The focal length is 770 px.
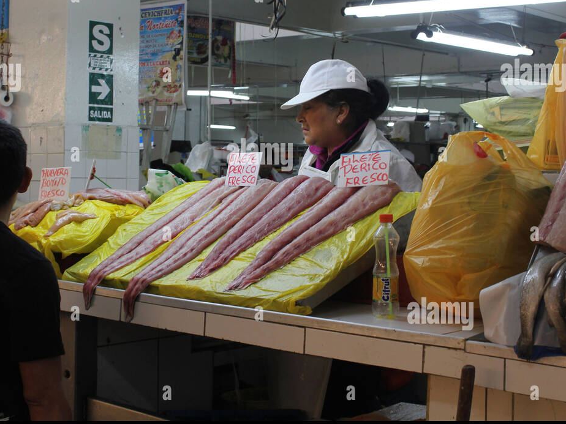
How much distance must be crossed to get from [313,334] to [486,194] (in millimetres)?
647

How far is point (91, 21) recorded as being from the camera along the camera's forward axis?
18.4 ft

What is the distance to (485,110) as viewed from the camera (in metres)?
3.09

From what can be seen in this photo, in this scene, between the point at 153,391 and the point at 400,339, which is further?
the point at 153,391

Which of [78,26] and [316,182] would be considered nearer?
[316,182]

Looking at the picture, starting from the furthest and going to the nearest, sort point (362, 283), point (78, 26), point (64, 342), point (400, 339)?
point (78, 26)
point (64, 342)
point (362, 283)
point (400, 339)

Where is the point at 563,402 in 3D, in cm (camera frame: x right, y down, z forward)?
(68, 46, 190)

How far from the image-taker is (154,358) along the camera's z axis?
334 centimetres

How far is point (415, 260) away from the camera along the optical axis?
7.43 ft

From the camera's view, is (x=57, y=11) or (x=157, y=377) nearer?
(x=157, y=377)

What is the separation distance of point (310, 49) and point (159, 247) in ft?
43.3

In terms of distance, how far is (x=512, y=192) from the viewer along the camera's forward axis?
7.43ft

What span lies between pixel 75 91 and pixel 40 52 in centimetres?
46

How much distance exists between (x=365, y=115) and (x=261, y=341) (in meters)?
1.78

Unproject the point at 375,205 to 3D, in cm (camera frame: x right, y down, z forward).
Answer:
(32, -2, 267)

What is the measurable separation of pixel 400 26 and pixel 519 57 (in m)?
3.75

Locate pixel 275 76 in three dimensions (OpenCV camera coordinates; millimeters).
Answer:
(-143, -2771, 15614)

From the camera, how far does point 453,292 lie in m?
2.23

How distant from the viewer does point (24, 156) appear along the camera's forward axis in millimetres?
2147

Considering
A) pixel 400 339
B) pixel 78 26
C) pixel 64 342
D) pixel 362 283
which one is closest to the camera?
pixel 400 339

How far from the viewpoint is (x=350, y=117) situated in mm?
3796

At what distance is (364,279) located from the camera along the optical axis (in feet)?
8.66

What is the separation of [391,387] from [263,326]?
0.74m
